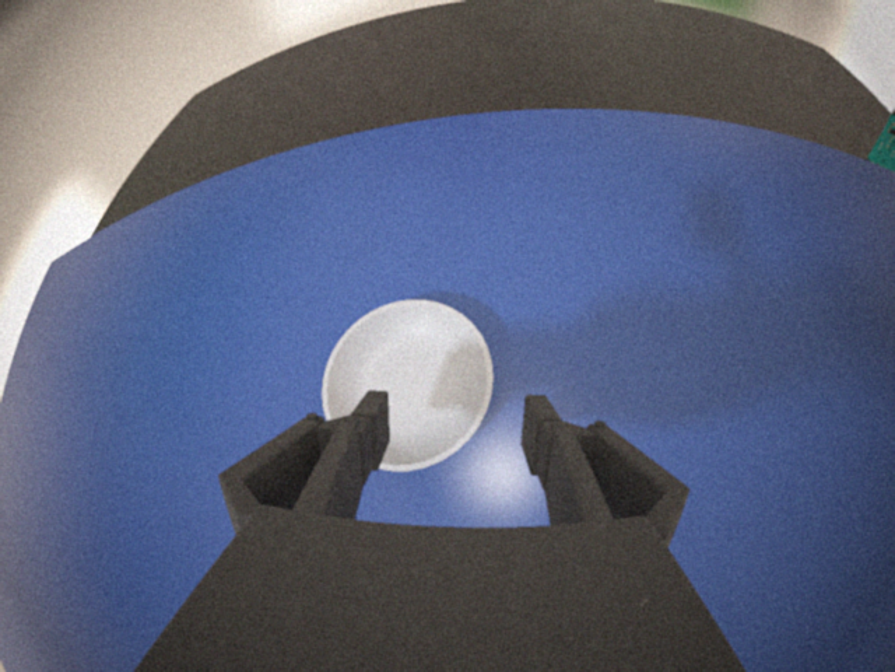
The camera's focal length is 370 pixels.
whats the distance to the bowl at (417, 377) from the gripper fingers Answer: The separation between the fingertips and the bowl measures 2.1 inches.
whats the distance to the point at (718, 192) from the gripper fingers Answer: The separation between the fingertips and the point at (718, 192) measures 10.8 inches.
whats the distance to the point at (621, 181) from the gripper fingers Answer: The separation between the fingertips and the point at (621, 181) measures 8.8 inches.
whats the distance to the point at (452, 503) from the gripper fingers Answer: The separation between the fingertips and the point at (452, 503) measures 2.1 inches.
